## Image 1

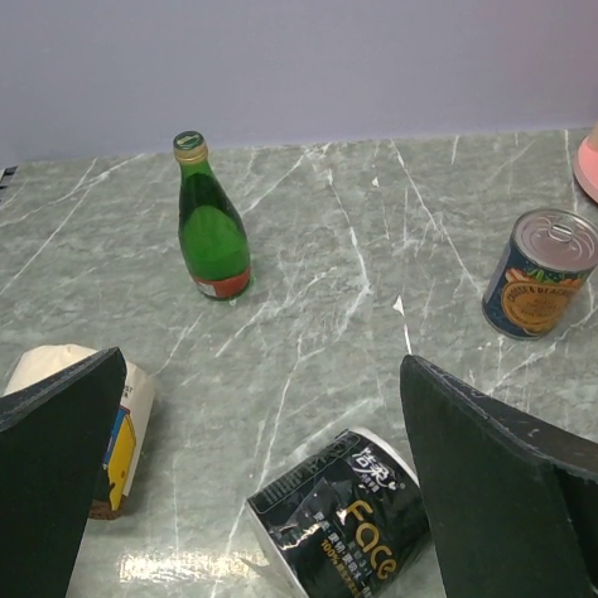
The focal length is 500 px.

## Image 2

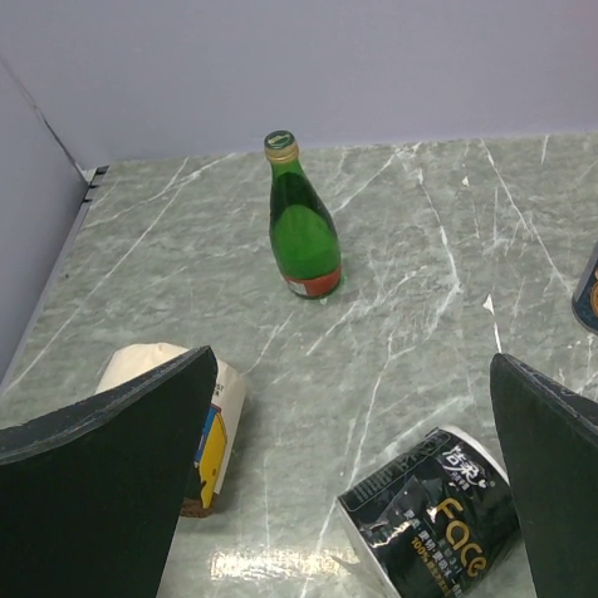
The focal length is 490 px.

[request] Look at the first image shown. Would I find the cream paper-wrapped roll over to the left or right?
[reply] Left.
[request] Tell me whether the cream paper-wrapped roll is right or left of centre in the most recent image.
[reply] Left.
